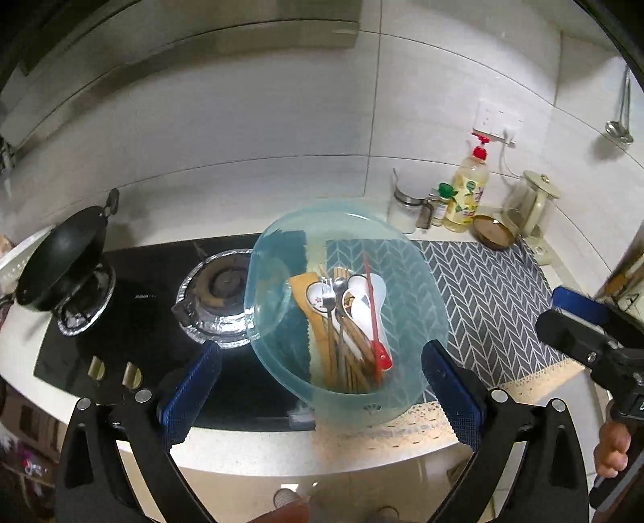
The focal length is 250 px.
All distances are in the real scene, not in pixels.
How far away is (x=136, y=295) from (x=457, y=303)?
656 mm

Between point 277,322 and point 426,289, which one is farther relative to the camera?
point 277,322

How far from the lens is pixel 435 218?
594 mm

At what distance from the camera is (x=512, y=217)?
559 mm

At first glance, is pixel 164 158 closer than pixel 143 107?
No

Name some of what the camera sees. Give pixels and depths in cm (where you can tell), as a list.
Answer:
- translucent blue basin [419,306]
- black wok [60,258]
- foil-lined burner [221,290]: 40.0 cm
- oil bottle [467,193]: 50.5 cm
- black gas hob [133,322]: 37.4 cm
- red stick [372,306]: 37.9 cm

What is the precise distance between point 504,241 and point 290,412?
664 millimetres

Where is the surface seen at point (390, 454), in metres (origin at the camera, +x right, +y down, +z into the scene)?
(0.090, 0.239, 0.252)

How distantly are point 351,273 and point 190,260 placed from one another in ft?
1.127

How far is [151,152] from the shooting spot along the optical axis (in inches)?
17.03

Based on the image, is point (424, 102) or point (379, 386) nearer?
point (379, 386)

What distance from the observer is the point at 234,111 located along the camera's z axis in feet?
1.351

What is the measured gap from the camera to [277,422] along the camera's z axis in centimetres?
28.7

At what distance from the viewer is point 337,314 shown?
1.225 feet

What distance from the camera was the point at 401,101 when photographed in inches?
16.75

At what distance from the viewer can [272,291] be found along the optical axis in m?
0.427

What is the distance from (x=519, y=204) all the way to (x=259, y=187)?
0.748 m

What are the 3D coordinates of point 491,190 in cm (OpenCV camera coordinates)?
(51.5, -24.8, 59.9)
